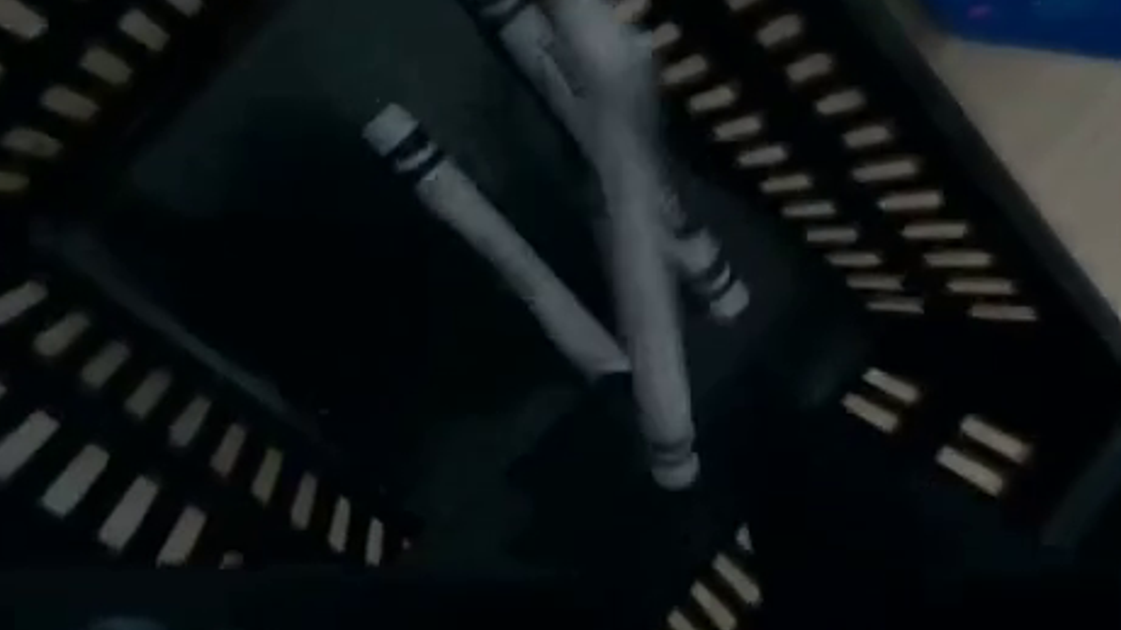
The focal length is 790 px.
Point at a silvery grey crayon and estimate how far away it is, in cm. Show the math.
Position in the image: (453, 198)
Endpoints: (377, 115), (614, 373)
Apparent span = sqrt((614 - 377)^2 + (373 - 115)^2) = 350 px
Real span: about 6.0 cm
Depth = focal length * real span / apparent span = 790 * 6.0 / 350 = 13.5 cm
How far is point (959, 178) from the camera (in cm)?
10.8
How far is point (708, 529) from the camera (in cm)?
15.7
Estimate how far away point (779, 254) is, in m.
0.15
